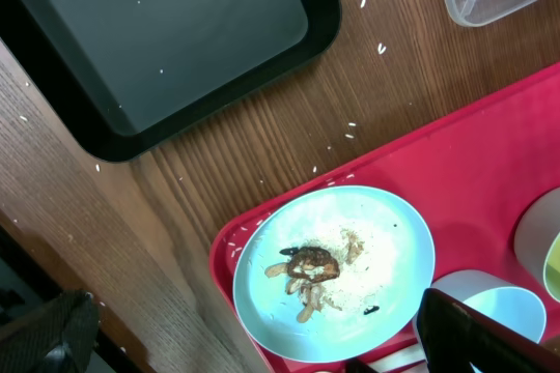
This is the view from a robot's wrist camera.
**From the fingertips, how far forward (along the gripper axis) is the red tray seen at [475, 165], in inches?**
8.3 in

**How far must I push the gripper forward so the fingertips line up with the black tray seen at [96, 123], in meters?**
0.167 m

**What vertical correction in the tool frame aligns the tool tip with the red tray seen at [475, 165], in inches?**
1.7 in down

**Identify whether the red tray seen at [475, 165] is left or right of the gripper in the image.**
Right

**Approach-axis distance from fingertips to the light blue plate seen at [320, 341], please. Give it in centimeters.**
16.2 cm

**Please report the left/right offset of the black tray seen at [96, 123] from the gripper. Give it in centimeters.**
11.6 cm left

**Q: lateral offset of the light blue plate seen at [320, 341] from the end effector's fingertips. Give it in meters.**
0.062 m right

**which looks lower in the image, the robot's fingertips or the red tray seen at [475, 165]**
The robot's fingertips

